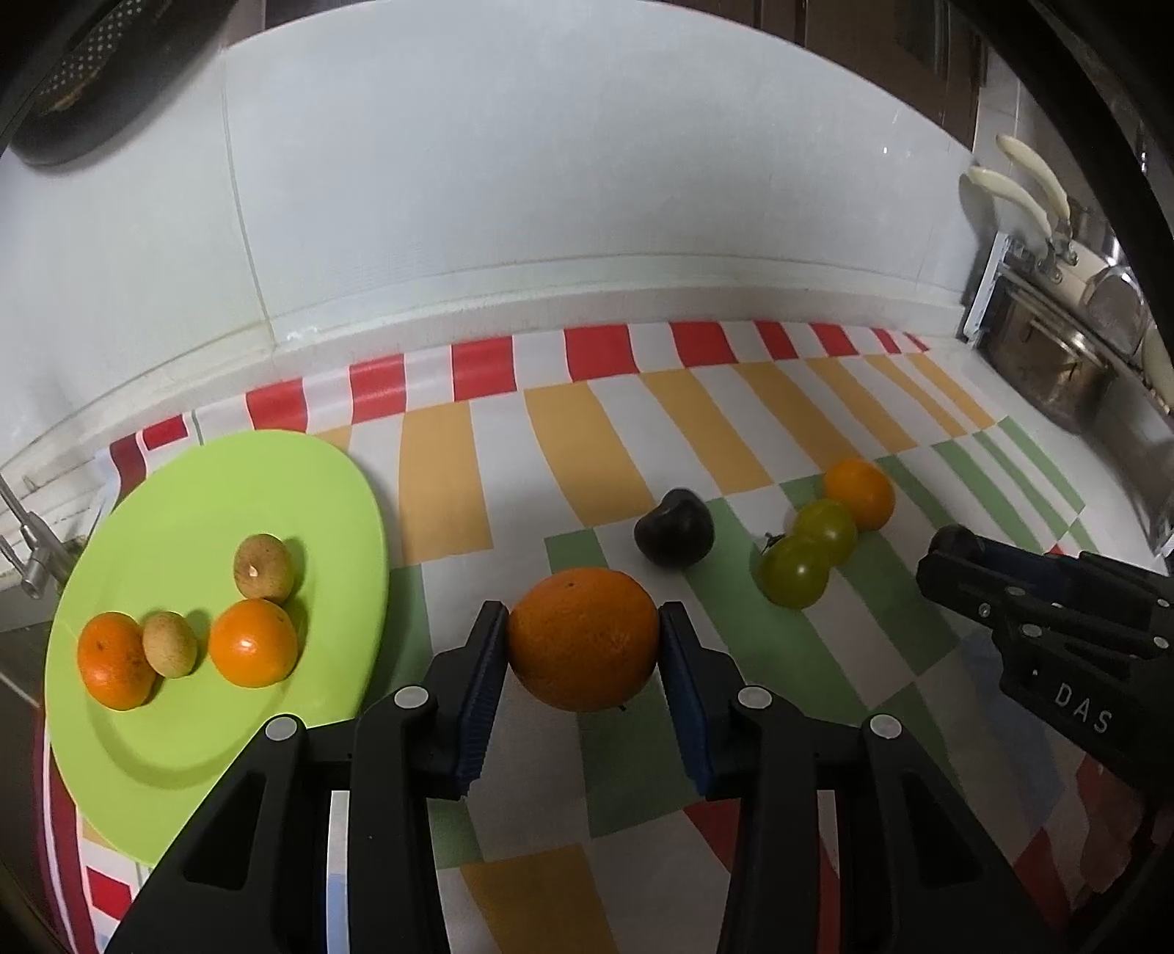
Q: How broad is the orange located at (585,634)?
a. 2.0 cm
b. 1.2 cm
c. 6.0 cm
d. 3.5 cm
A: d. 3.5 cm
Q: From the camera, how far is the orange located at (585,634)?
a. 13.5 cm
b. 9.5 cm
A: b. 9.5 cm
